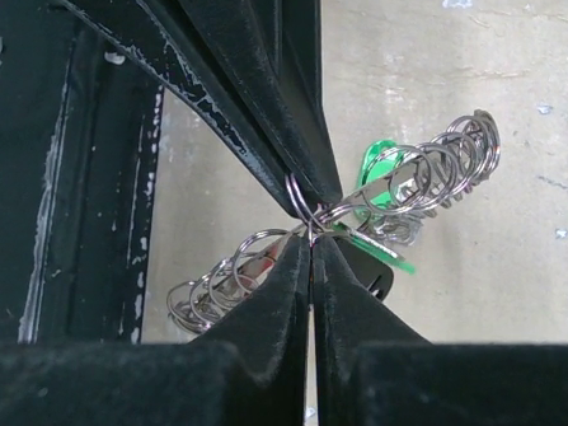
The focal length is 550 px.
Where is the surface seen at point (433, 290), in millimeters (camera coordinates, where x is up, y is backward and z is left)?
(-41, -293, -81)

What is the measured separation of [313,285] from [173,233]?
8.81 inches

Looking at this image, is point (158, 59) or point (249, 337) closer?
point (249, 337)

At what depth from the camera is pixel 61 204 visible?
332 mm

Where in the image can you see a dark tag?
[375,272]

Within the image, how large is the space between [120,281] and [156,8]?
225mm

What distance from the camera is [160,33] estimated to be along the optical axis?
127 mm

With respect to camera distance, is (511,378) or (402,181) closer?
(511,378)

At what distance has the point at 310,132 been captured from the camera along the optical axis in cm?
14.8

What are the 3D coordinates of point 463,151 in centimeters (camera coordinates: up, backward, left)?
(1.9, -16.8, -5.6)

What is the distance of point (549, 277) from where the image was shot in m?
0.28

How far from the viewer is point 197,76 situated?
0.13 meters

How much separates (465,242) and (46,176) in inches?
9.69

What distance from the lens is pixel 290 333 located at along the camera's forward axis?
85 mm

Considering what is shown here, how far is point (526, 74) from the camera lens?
305mm

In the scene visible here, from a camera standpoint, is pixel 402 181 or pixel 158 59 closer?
pixel 158 59

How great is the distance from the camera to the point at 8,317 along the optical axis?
323mm

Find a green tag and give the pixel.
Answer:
[383,164]

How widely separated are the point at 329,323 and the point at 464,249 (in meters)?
0.23
